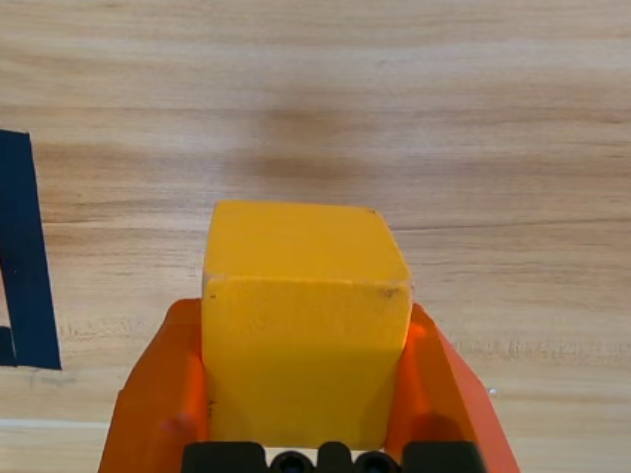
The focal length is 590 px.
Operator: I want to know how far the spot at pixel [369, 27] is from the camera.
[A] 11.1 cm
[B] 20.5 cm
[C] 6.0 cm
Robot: [B] 20.5 cm
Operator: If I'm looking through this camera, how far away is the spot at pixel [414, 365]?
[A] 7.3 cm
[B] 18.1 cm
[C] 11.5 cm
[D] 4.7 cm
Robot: [C] 11.5 cm
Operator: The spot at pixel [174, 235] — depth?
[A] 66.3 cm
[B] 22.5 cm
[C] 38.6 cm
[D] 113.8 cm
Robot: [B] 22.5 cm
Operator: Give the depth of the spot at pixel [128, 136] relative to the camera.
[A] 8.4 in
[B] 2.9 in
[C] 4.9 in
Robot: [A] 8.4 in
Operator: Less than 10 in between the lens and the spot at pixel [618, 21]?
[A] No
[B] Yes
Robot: [B] Yes
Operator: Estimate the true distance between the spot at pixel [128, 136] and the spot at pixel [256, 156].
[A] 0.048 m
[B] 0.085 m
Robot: [A] 0.048 m
